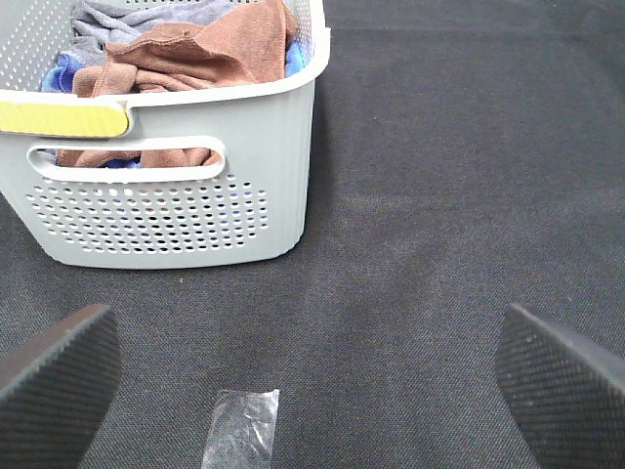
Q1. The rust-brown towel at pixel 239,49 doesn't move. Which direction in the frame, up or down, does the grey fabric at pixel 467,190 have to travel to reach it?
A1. up

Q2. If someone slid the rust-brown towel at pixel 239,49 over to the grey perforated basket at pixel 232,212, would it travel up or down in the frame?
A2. down

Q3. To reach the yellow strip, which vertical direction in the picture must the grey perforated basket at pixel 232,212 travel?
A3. up

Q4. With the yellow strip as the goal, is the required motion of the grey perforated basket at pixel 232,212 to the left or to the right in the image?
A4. left

